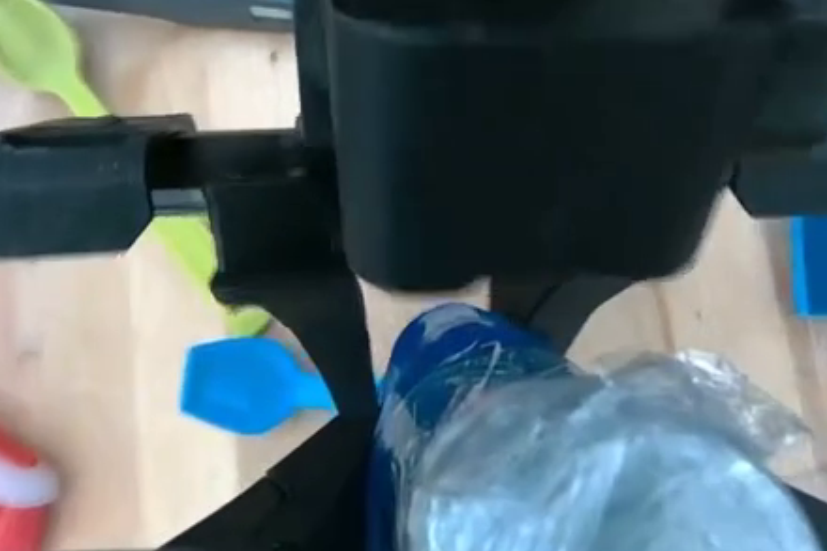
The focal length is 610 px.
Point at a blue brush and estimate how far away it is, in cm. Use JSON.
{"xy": [243, 384], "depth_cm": 24.7}
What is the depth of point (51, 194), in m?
0.105
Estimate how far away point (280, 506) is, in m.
0.068
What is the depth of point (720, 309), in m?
0.246
